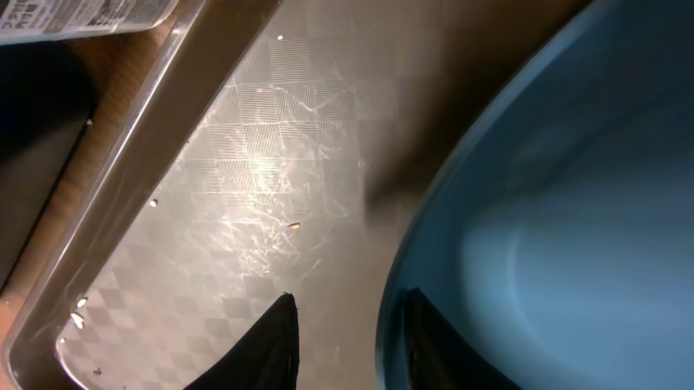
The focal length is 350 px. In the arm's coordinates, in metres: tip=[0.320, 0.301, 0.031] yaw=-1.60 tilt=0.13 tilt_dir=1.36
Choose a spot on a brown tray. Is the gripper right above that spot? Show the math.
Brown tray: at (251, 163)
Where the gripper would land: (357, 243)
Gap right in the image ≈ -0.039 m
Gap up in the image ≈ 0.030 m
Image right, in the arm's axes = (cos(yaw), sin(yaw)) = (cos(-1.60), sin(-1.60)) = (-0.029, -1.000)
Image up, in the arm's axes = (-sin(yaw), cos(yaw)) = (1.000, -0.029)
Move = gap right × image right + gap up × image up = -0.039 × (-0.029, -1.000) + 0.030 × (1.000, -0.029) = (0.031, 0.038) m
Goal = tip + move = (0.320, 0.301) + (0.031, 0.038) = (0.351, 0.339) m
Distance to move = √(0.031² + 0.038²) = 0.049 m
Lined up (within 0.02 m)? 0.049 ≥ 0.02, so no
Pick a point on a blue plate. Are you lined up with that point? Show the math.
Blue plate: at (541, 217)
Where the gripper would land: (357, 243)
Gap right in the image ≈ 0.057 m
Gap up in the image ≈ 0.021 m
Image right, in the arm's axes = (cos(yaw), sin(yaw)) = (cos(-1.60), sin(-1.60)) = (-0.029, -1.000)
Image up, in the arm's axes = (-sin(yaw), cos(yaw)) = (1.000, -0.029)
Move = gap right × image right + gap up × image up = 0.057 × (-0.029, -1.000) + 0.021 × (1.000, -0.029) = (0.019, -0.058) m
Goal = tip + move = (0.320, 0.301) + (0.019, -0.058) = (0.339, 0.243) m
Distance to move = √(0.019² + (-0.058)²) = 0.061 m
Lined up (within 0.02 m)? 0.061 ≥ 0.02, so no
